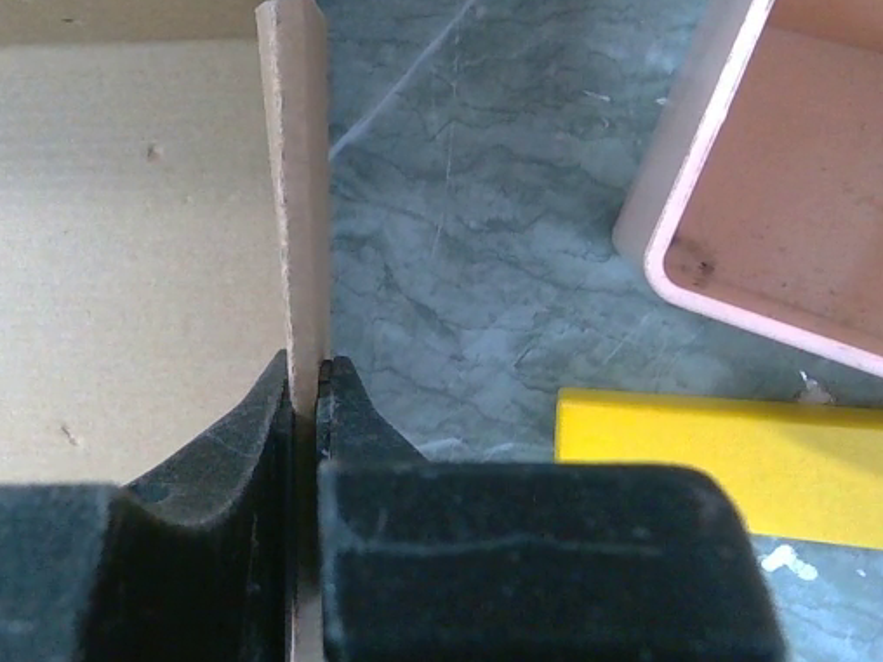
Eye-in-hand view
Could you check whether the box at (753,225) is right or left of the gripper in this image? right
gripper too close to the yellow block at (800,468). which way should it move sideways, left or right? left
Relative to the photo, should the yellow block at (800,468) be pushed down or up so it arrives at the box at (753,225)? up
